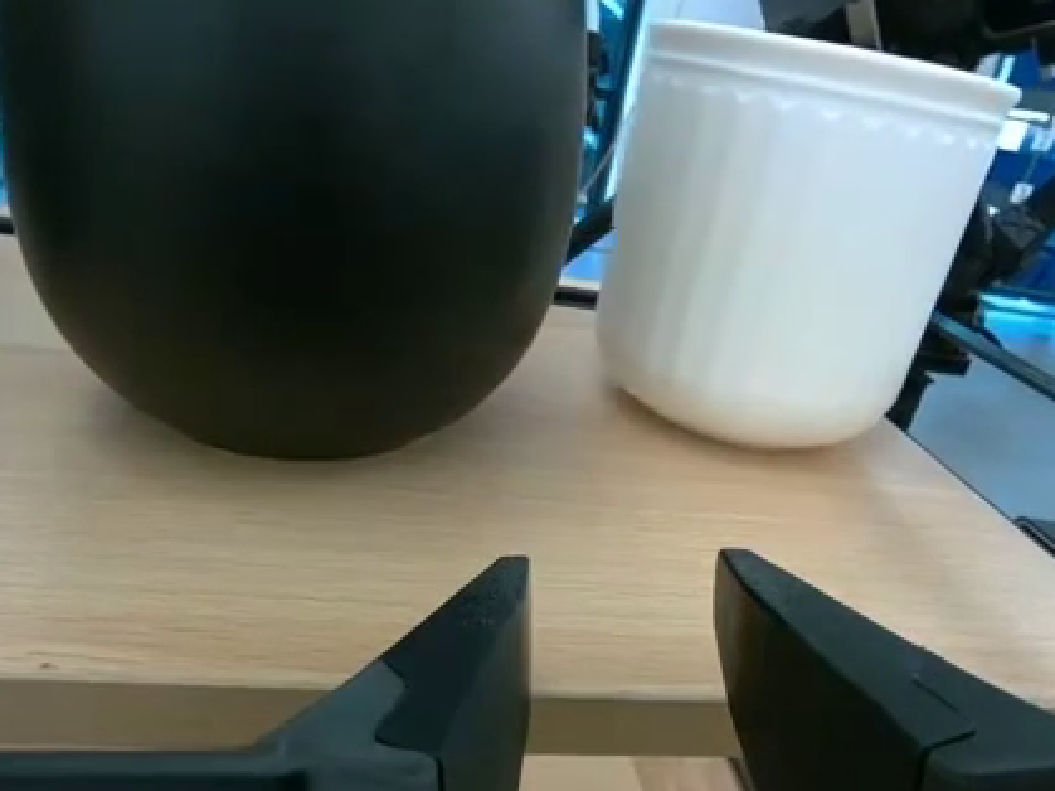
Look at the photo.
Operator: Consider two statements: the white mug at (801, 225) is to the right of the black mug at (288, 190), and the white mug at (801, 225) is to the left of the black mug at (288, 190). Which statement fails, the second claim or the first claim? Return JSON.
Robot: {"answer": "the second claim"}
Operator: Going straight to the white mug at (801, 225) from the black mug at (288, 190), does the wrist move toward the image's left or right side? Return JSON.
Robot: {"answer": "right"}
